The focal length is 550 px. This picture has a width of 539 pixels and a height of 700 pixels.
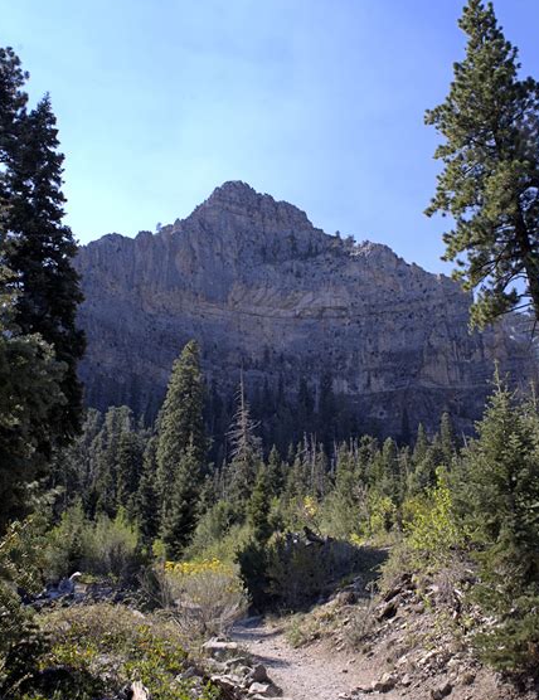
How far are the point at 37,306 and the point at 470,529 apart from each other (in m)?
8.85

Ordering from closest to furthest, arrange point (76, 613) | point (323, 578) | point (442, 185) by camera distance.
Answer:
point (76, 613) → point (442, 185) → point (323, 578)

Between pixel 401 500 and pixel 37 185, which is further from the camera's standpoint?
pixel 401 500

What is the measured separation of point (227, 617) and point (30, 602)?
3.56 metres

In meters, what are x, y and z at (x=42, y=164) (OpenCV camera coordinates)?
(-5.00, -4.08, 12.24)

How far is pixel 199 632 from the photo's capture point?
9662mm

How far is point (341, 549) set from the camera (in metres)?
15.6

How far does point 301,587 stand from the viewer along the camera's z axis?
48.0 feet

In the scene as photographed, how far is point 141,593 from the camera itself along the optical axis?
489 inches

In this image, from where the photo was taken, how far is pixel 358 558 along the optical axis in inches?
588

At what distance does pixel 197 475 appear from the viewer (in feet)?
94.7

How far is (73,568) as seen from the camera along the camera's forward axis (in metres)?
15.2

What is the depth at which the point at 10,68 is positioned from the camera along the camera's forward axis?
41.7 ft

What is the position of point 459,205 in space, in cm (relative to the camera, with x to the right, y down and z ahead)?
(364, -277, 1070)

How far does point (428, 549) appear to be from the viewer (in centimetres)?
1007

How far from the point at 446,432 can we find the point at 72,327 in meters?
43.9

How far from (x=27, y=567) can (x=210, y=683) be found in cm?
263

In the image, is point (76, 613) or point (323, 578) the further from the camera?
point (323, 578)

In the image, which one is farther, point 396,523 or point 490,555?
point 396,523

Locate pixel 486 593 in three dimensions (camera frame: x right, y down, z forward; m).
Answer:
(2.42, 2.72, 6.15)

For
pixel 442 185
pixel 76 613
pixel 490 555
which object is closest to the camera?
pixel 490 555

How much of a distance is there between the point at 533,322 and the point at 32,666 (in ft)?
30.5

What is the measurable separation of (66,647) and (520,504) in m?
5.34
